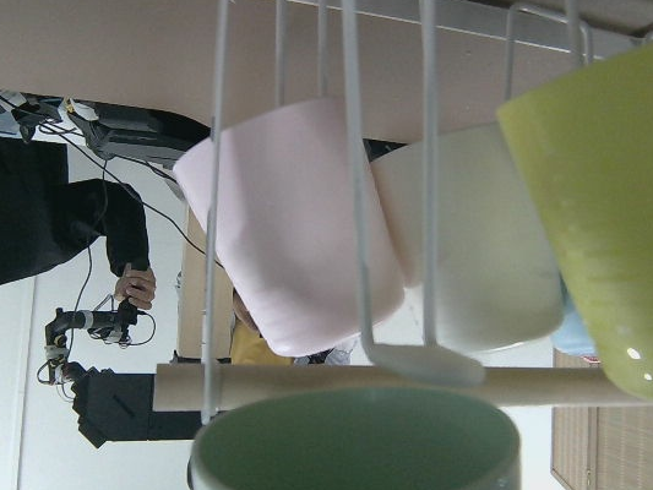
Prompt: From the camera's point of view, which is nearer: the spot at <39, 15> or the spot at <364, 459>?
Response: spot at <364, 459>

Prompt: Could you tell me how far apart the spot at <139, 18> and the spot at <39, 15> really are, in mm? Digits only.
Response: 62

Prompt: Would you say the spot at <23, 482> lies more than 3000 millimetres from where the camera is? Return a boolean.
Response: False

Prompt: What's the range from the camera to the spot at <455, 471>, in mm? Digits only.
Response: 173

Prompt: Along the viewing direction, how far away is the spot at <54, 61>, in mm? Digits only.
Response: 426

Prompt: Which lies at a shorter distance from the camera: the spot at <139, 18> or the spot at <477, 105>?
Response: spot at <139, 18>

